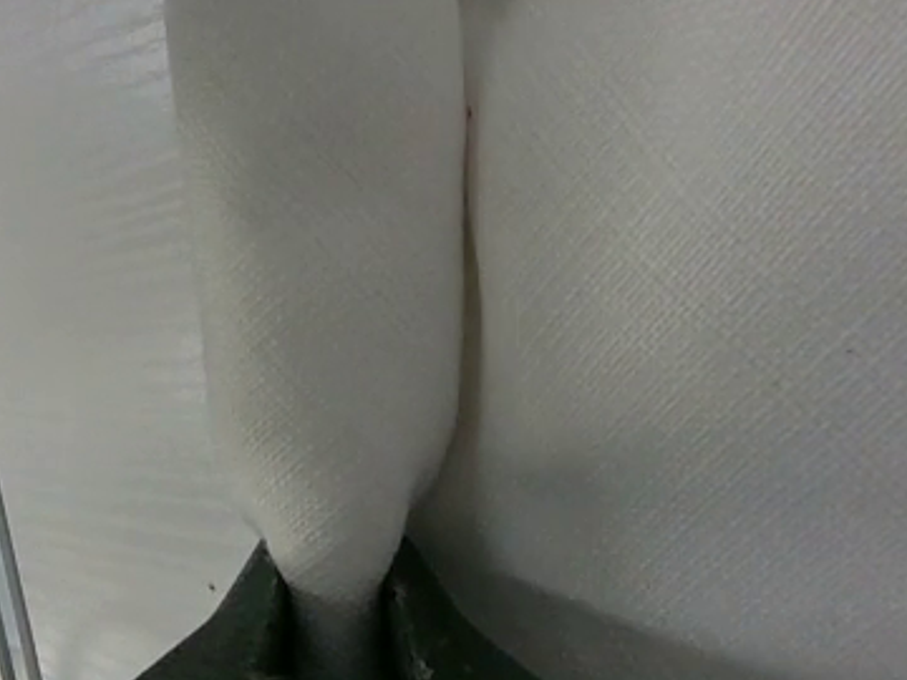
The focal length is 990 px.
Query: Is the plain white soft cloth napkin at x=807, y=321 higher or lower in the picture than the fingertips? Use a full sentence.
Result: In the picture, the plain white soft cloth napkin at x=807, y=321 appears higher than the fingertips.
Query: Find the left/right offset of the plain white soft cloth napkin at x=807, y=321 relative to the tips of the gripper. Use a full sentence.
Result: The horizontal offset in the image from the tool tip to the plain white soft cloth napkin at x=807, y=321 is 48 millimeters to the right.
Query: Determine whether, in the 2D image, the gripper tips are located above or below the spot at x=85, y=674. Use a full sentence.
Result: The gripper tips appear above the spot at x=85, y=674 in the 2D image.
